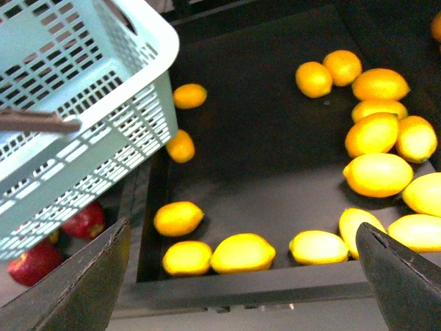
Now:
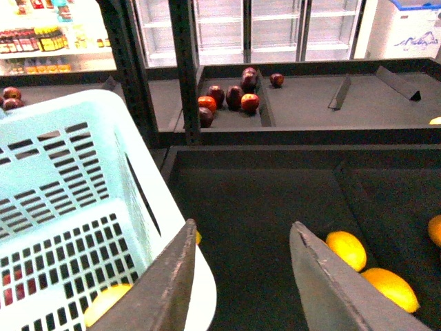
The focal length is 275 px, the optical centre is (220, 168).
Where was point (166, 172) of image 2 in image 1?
hidden
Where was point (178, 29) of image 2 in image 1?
out of view
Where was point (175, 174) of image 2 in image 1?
hidden
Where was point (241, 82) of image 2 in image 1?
out of view
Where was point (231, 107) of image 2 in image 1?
out of view
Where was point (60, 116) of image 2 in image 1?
out of view
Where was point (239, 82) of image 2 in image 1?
out of view
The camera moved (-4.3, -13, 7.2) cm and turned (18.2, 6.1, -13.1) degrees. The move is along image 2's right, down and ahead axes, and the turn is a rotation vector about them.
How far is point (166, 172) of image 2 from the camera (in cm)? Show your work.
In image 1: hidden, so can't triangulate
Depth ~ 76.0 cm
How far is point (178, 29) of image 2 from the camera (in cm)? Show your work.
In image 1: out of view, so can't triangulate
Depth ~ 68.1 cm
